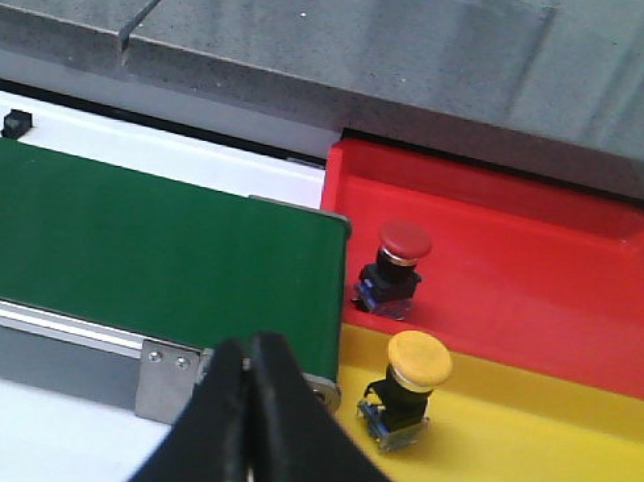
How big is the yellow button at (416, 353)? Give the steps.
Real span ≈ 3.6 cm
Edges: (405, 331), (433, 386)
Apparent span = √((433 − 405)² + (386 − 331)²) = 62 px
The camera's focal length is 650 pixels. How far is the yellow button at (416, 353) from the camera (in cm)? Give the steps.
Depth = focal length × real span / apparent span = 650 × 3.6 / 62 = 37.7 cm
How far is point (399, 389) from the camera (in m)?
0.38
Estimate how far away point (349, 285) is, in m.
0.52
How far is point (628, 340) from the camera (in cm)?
52.5
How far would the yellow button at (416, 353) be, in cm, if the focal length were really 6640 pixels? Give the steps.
Depth = focal length × real span / apparent span = 6640 × 3.6 / 62 = 385.5 cm
